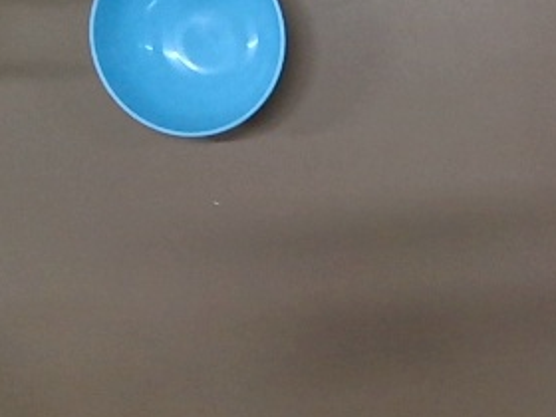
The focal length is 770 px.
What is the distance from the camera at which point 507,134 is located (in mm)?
553

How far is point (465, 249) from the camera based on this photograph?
57.7cm

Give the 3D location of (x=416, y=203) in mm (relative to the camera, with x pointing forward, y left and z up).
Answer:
(578, -106, 4)

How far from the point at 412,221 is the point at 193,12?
222 mm

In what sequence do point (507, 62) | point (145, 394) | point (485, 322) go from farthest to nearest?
point (145, 394)
point (485, 322)
point (507, 62)

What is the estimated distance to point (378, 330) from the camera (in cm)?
60.4

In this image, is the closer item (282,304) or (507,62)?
(507,62)

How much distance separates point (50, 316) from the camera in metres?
0.659

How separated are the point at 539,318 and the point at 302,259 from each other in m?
0.189

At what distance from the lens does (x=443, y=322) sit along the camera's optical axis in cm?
59.2

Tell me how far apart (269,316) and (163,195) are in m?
0.125

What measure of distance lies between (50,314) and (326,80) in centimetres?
29.3

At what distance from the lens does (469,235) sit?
57.4 cm

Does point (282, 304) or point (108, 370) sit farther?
point (108, 370)

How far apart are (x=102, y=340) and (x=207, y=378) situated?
0.090 m

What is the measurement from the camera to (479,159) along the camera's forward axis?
56.1 cm

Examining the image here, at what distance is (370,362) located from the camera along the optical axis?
2.004 ft

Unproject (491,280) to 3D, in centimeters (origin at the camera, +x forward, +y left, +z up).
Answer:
(57.8, -16.5, -5.6)

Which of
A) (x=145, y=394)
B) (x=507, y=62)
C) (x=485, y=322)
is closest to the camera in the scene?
(x=507, y=62)

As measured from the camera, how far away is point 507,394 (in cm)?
59.3

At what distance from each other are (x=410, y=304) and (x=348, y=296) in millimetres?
48

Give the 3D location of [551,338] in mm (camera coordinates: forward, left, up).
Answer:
(577, -212, -102)

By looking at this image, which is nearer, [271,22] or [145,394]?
[271,22]
